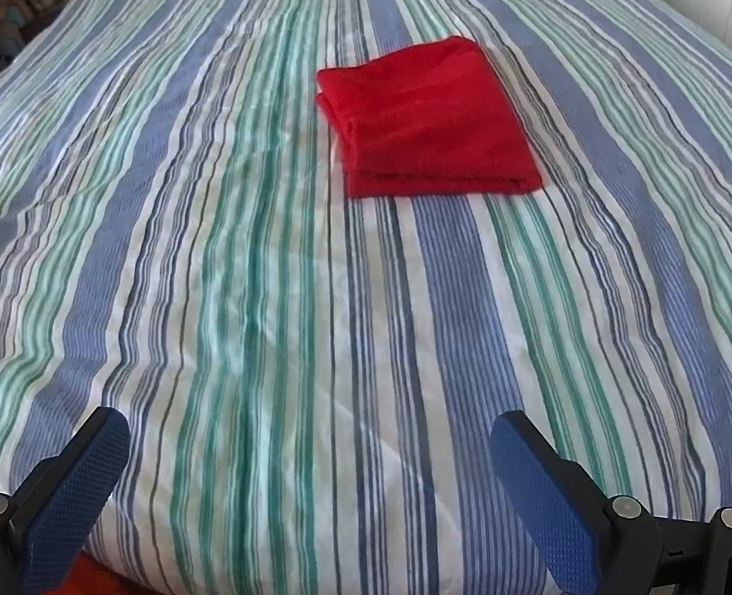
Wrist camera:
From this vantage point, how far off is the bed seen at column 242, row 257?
Close to 34.1 cm.
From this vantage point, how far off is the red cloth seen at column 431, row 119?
Close to 37.4 cm.
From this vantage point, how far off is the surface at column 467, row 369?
Close to 28.3 cm.
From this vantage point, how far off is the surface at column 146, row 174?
Close to 41.3 cm.
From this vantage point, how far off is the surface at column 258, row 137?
Close to 43.2 cm.
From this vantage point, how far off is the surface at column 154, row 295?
Close to 32.8 cm.
